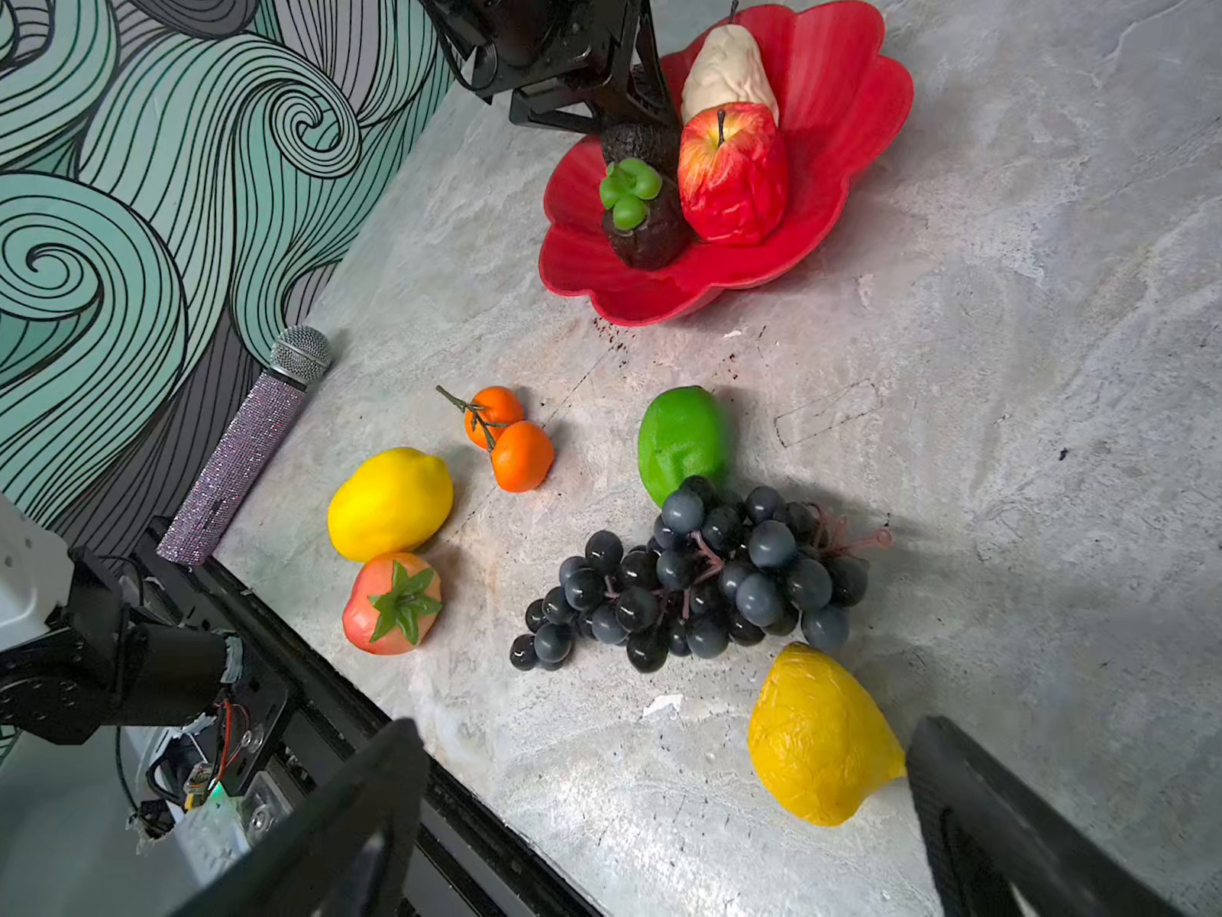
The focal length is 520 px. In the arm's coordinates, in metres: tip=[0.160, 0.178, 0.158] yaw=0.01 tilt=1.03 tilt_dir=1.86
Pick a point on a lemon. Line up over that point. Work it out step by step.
Lemon: at (824, 746)
Spot straight below the gripper: (788, 749)
Error right in the picture ≈ 0.012 m
Error up in the picture ≈ 0.001 m
Picture right, in the arm's axes = (cos(yaw), sin(yaw)) = (cos(0.01), sin(0.01)) = (1.000, 0.010)
Picture up, in the arm's axes = (-sin(yaw), cos(yaw)) = (-0.010, 1.000)
Move = error right × picture right + error up × picture up = 0.012 × (1.000, 0.010) + 0.001 × (-0.010, 1.000) = (0.012, 0.001) m
Goal = tip + move = (0.160, 0.178) + (0.012, 0.001) = (0.172, 0.179) m
Distance to move = √(0.012² + 0.001²) = 0.012 m
Lined up before the move (within 0.02 m)? 0.012 < 0.02, so yes
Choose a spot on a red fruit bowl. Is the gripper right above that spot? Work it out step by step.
Red fruit bowl: at (845, 93)
Spot straight below the gripper: (788, 749)
Error right in the picture ≈ 0.075 m
Error up in the picture ≈ 0.344 m
Picture right, in the arm's axes = (cos(yaw), sin(yaw)) = (cos(0.01), sin(0.01)) = (1.000, 0.010)
Picture up, in the arm's axes = (-sin(yaw), cos(yaw)) = (-0.010, 1.000)
Move = error right × picture right + error up × picture up = 0.075 × (1.000, 0.010) + 0.344 × (-0.010, 1.000) = (0.072, 0.345) m
Goal = tip + move = (0.160, 0.178) + (0.072, 0.345) = (0.232, 0.523) m
Distance to move = √(0.072² + 0.345²) = 0.352 m
Lined up (within 0.02 m)? 0.352 ≥ 0.02, so no
